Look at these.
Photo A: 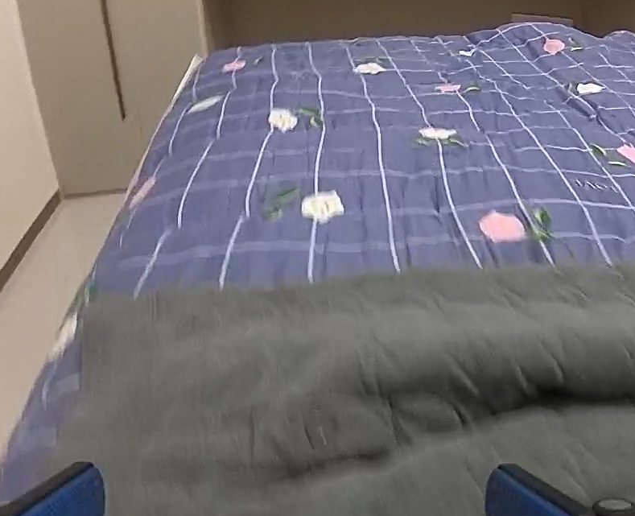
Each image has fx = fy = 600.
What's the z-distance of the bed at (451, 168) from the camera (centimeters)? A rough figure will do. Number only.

64

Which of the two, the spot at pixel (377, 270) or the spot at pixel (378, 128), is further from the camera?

spot at pixel (378, 128)

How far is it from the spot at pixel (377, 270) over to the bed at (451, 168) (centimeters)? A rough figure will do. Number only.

24

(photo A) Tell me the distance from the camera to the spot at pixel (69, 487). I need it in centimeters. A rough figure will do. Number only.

11

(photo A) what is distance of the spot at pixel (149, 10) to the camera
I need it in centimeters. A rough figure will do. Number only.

157

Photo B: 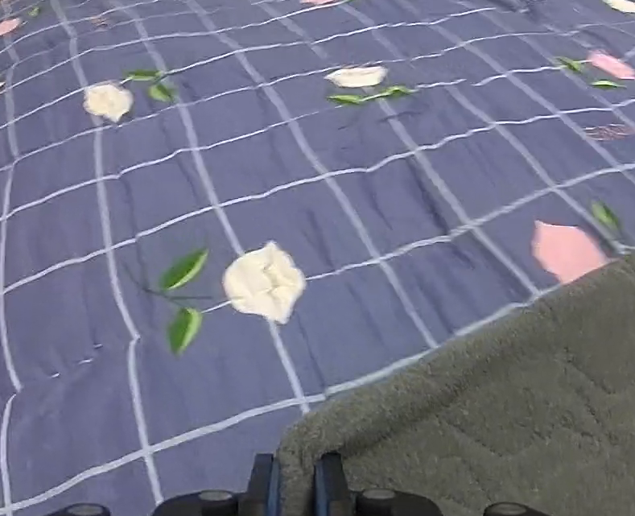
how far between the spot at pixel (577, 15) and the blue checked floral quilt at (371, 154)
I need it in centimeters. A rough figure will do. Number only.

39

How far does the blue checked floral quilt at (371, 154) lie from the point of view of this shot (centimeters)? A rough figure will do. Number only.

39

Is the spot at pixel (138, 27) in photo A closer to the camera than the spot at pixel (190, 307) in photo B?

no

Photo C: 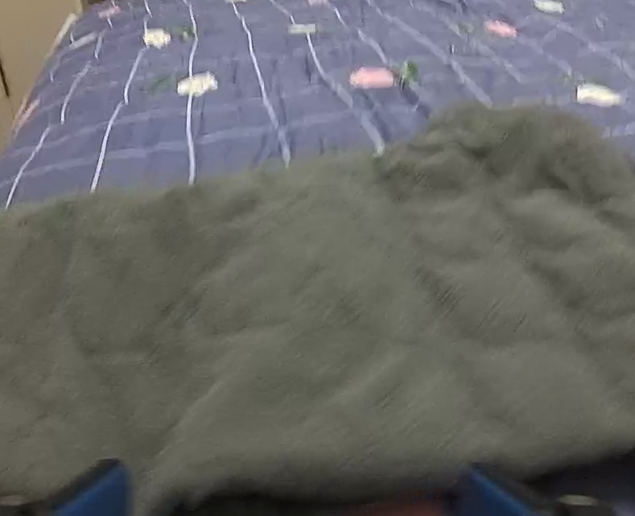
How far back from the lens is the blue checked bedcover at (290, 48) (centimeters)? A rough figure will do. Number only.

66

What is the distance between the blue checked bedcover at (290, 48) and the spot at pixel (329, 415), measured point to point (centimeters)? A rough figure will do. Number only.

56

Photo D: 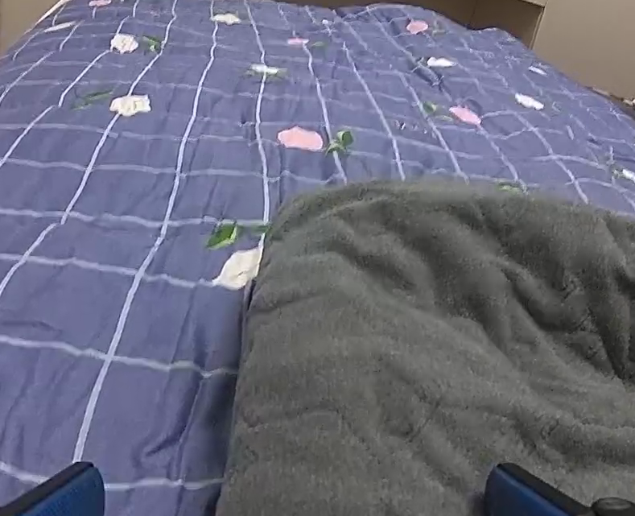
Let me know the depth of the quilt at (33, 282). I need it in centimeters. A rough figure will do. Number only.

30

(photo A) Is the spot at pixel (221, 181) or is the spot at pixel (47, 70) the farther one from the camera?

spot at pixel (47, 70)

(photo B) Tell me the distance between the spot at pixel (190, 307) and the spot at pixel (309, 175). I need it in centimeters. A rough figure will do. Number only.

12

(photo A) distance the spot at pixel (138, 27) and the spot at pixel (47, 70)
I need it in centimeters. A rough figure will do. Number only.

32

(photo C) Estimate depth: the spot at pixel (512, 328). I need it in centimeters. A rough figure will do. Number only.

22

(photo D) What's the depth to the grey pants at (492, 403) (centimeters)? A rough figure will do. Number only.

17

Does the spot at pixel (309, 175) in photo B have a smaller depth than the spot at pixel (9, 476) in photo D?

no

